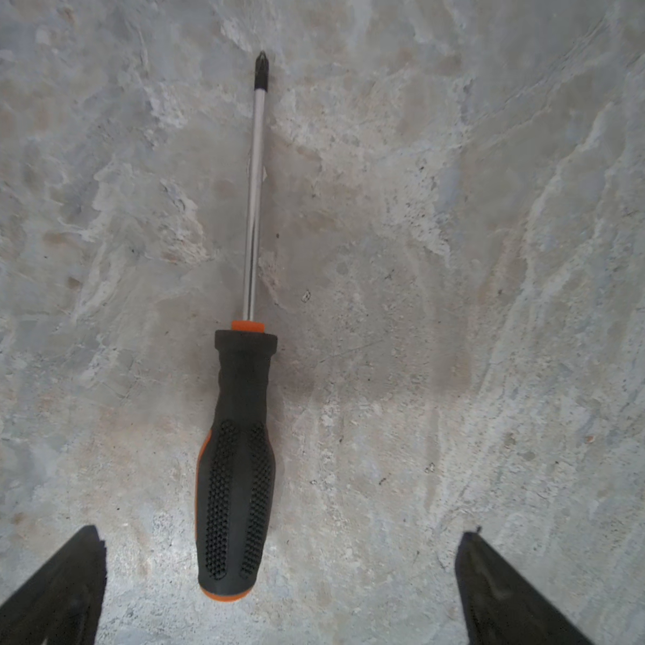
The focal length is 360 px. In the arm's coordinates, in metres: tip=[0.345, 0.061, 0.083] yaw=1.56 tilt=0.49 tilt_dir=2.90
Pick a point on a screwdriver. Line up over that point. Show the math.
Screwdriver: pixel (243, 447)
Spot straight below the gripper: (294, 457)
Error right in the picture ≈ -0.021 m
Error up in the picture ≈ 0.012 m
Picture right, in the arm's axes = (cos(yaw), sin(yaw)) = (cos(1.56), sin(1.56)) = (0.011, 1.000)
Picture up, in the arm's axes = (-sin(yaw), cos(yaw)) = (-1.000, 0.011)
Move = error right × picture right + error up × picture up = -0.021 × (0.011, 1.000) + 0.012 × (-1.000, 0.011) = (-0.012, -0.021) m
Goal = tip + move = (0.345, 0.061) + (-0.012, -0.021) = (0.333, 0.040) m
Length of the move = √((-0.012)² + (-0.021)²) = 0.024 m
Lined up before the move (within 0.02 m)? 0.024 ≥ 0.02, so no
